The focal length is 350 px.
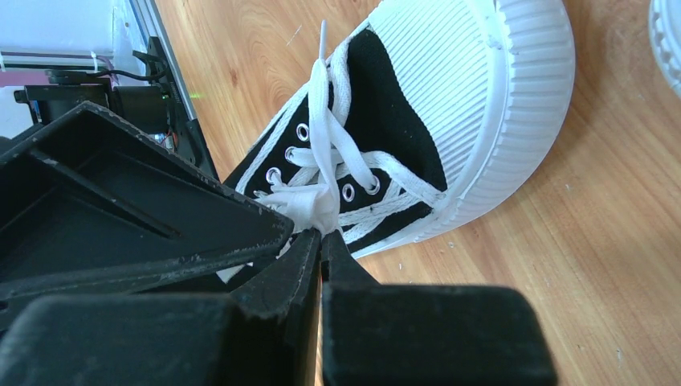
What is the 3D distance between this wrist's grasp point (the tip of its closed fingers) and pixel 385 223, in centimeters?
2.7

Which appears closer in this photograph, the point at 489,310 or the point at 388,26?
the point at 489,310

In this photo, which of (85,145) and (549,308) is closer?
(85,145)

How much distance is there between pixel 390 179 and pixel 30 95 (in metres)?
0.393

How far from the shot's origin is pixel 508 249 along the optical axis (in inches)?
5.99

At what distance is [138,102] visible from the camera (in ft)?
1.371

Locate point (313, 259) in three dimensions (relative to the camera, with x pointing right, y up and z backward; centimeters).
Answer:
(-0.7, -2.1, -10.5)

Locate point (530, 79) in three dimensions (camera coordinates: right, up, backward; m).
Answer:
(0.058, 0.033, -0.102)

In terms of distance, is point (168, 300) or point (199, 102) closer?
point (168, 300)

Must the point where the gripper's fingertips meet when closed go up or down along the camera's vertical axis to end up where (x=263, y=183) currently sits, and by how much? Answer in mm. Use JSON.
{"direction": "up", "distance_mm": 22}

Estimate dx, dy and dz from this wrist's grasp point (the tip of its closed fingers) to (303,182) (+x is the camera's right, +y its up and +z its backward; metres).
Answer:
(-0.010, 0.022, -0.020)

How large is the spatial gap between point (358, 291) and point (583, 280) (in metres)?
0.137

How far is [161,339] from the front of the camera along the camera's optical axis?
0.102ft

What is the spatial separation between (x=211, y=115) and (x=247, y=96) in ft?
0.301

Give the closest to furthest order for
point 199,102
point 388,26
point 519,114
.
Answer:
point 519,114, point 388,26, point 199,102

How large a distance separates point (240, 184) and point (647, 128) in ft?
0.562

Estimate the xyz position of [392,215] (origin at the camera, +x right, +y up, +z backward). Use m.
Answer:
(0.024, -0.011, -0.147)

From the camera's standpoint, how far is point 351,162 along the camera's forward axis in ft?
0.480

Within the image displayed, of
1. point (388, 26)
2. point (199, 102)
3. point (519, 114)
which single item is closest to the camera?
point (519, 114)

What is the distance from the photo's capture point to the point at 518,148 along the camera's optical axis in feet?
0.372

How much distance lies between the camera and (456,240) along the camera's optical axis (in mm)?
172

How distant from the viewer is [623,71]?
11.1 cm

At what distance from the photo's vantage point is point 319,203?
0.136m

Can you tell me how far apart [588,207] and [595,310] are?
0.133ft

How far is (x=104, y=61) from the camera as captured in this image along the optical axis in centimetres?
68.7

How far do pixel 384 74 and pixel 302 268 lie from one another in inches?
3.24

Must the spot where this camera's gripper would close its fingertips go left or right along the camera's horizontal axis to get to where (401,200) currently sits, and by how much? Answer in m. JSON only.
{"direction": "right", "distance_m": 0.032}
